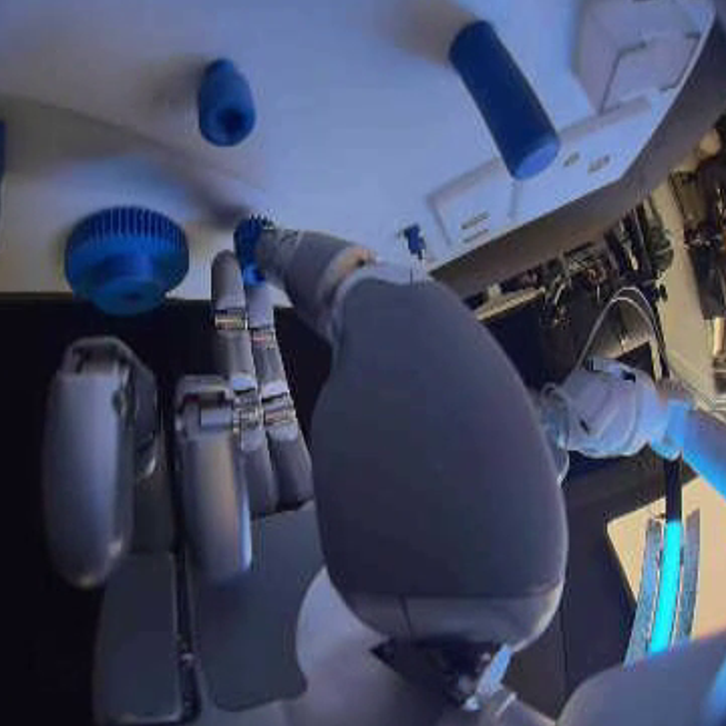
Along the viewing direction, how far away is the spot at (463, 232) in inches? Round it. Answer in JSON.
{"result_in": 9}
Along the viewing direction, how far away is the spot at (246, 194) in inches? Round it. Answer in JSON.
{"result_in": 4}
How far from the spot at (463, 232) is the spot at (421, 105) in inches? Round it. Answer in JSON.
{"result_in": 6}
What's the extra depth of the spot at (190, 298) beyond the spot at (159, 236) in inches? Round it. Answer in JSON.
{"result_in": 3}
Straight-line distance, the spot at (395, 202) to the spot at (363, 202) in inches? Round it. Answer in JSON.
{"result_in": 1}
